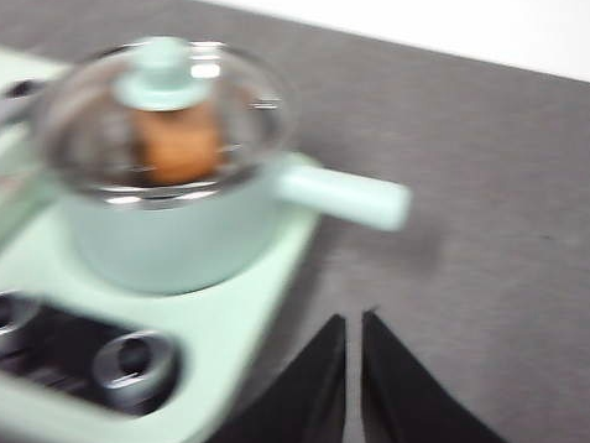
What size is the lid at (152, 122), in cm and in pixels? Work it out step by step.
Real span ≈ 15.0 cm
Opposite edges: (43, 150), (285, 90)
Span in the image = √((285 - 43)² + (150 - 90)²) = 249 px
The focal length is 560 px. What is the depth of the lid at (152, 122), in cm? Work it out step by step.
Distance from the camera = focal length · real span / span in the image = 560 · 15.0 / 249 = 33.7 cm
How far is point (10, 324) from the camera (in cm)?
31.4
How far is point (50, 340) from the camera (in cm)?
32.8
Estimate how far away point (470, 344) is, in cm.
41.4
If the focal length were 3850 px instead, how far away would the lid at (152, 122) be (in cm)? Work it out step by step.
Distance from the camera = focal length · real span / span in the image = 3850 · 15.0 / 249 = 231.9 cm
